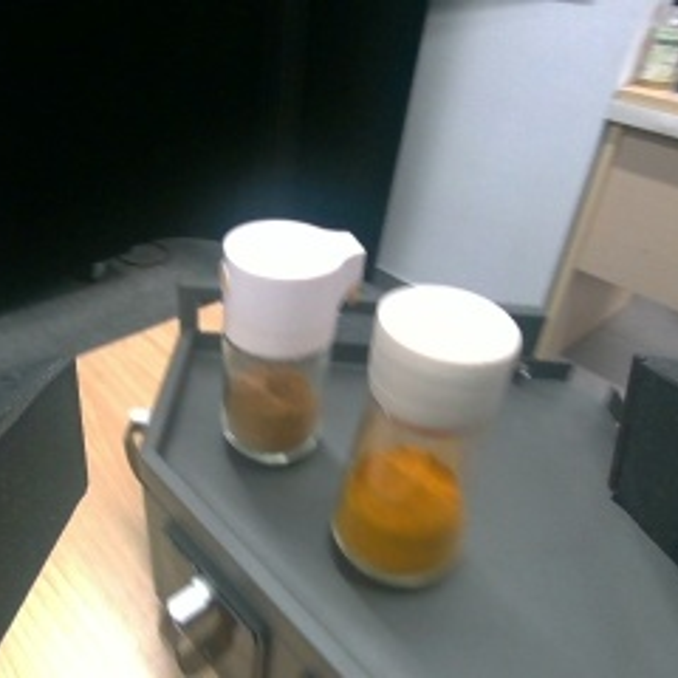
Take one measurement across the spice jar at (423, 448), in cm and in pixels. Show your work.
Physical size ≈ 13.6 cm
Opposite edges: (395, 582), (457, 289)
Apparent size = sqrt((457 - 395)^2 + (582 - 289)^2) = 299 px
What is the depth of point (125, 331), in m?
1.742
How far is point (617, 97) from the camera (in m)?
1.311
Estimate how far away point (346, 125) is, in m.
1.667
